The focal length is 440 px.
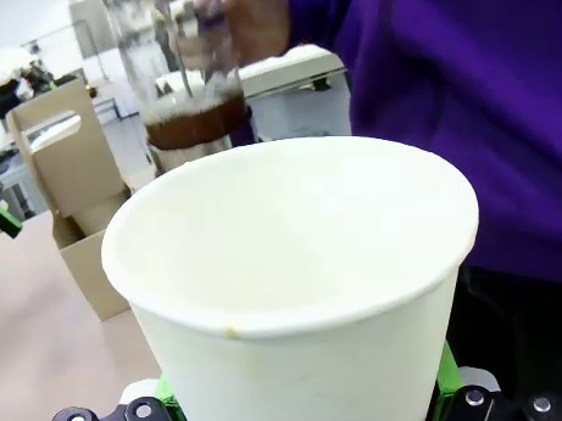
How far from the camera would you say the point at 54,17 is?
5029 millimetres

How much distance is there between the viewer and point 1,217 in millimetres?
411

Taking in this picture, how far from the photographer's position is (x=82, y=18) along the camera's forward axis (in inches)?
204.84

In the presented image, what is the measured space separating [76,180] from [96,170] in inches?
1.00

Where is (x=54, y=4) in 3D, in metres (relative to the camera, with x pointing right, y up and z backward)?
(-3.013, 2.776, -4.966)

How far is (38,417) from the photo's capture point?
0.317 m

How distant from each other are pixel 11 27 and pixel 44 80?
4.225m

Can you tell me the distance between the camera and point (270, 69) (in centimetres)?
149.7

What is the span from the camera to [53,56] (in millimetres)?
5202

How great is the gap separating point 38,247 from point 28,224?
0.136 meters

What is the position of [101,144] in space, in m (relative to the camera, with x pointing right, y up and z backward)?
(-0.192, 0.072, -0.451)

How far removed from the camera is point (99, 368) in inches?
14.22

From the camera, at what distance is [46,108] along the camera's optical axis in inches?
16.37

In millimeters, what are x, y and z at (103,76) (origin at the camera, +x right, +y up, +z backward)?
(-2436, 1860, -5606)

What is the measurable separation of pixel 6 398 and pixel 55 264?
243 millimetres

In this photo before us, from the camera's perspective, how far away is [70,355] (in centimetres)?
38.4

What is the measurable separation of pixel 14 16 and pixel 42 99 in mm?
6008
